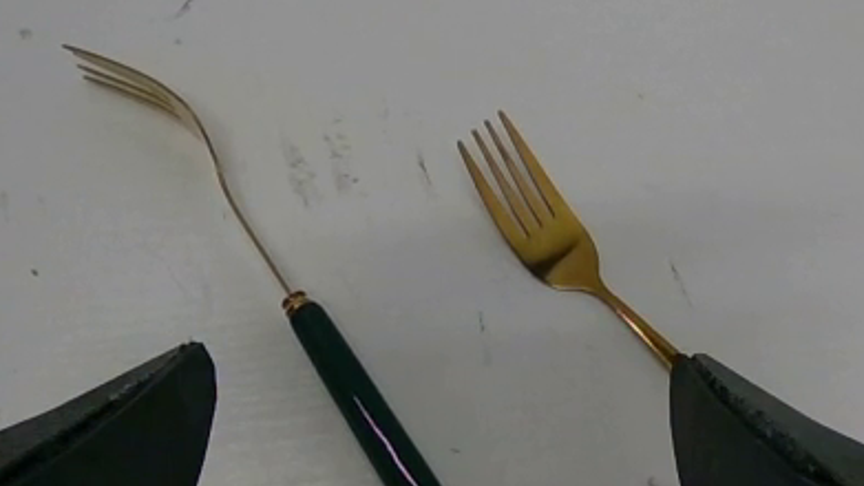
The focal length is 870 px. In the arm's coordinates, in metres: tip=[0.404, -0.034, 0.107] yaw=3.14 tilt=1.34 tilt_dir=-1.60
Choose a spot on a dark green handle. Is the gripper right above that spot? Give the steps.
Dark green handle: at (381, 434)
Going straight down, the gripper lands at: (417, 479)
Gap right in the image: about -0.010 m
Gap up in the image: about 0.012 m
Image right, in the arm's axes = (cos(yaw), sin(yaw)) = (cos(3.14), sin(3.14)) = (-1.000, 0.002)
Image up, in the arm's axes = (-sin(yaw), cos(yaw)) = (-0.002, -1.000)
Move = gap right * image right + gap up * image up = -0.010 * (-1.000, 0.002) + 0.012 * (-0.002, -1.000) = (0.010, -0.012) m
New position = tip + move = (0.404, -0.034) + (0.010, -0.012) = (0.414, -0.046) m
Distance to move = sqrt(0.010^2 + (-0.012)^2) = 0.016 m
Lined up (within 0.02 m)? 0.016 < 0.02, so yes
